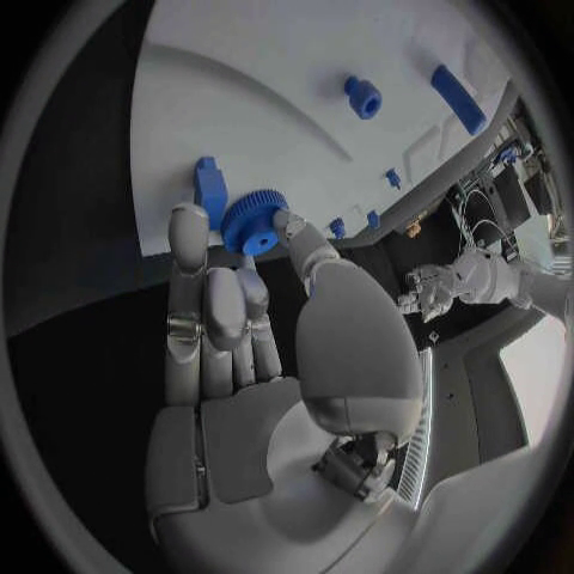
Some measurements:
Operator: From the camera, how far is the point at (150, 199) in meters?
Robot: approx. 0.067 m
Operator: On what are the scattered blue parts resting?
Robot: The blue parts are resting on a white surface.
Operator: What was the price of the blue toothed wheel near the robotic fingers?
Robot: The price of the wheel cannot be determined from the photo.
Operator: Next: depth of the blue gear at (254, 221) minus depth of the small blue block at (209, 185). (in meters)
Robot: approx. 0.056 m
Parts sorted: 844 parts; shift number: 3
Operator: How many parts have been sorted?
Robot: A total of 844 parts have been sorted.
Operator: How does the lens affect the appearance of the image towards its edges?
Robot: The image shows strong fisheye distortion, with a dark circular border around the view.
